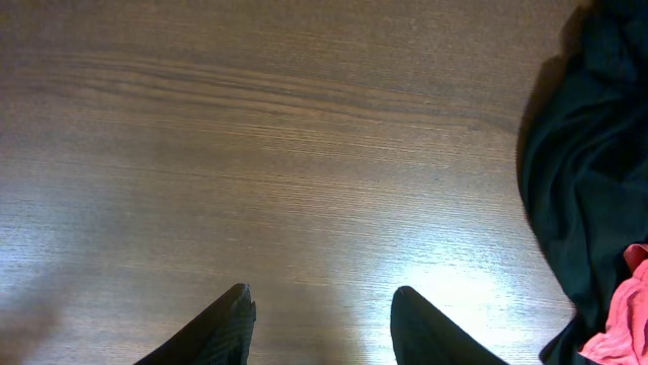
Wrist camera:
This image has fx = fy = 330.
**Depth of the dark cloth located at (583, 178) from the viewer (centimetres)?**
33.2

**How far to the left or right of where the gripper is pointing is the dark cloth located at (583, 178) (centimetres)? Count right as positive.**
26.6

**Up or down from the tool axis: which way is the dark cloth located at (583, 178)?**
down

